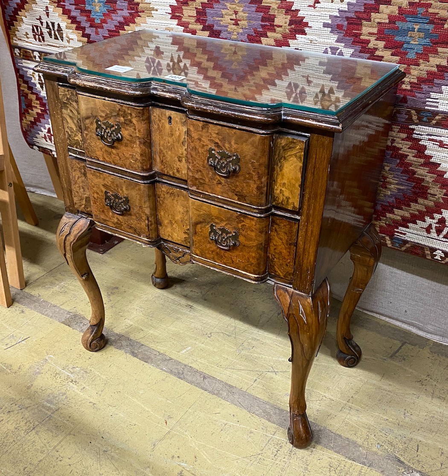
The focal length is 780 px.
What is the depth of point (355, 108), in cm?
141.6
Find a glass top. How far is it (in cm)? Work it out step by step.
Position in the image: (229, 70)
Endpoints: (44, 58), (391, 72)
Apparent size = sqrt((391 - 44)^2 + (72 - 58)^2) = 347 px
Physical size ≈ 71.9 cm
Distance from the camera = focal length * physical size / apparent size = 780 * 71.9 / 347 = 161.6 cm
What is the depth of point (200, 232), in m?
1.61
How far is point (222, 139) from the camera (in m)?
1.47
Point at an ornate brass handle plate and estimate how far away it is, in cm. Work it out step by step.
Position in the image: (223, 162)
Endpoints: (208, 155), (239, 169)
Apparent size = sqrt((239 - 208)^2 + (169 - 155)^2) = 34 px
Physical size ≈ 6.5 cm
Distance from the camera = focal length * physical size / apparent size = 780 * 6.5 / 34 = 149.1 cm
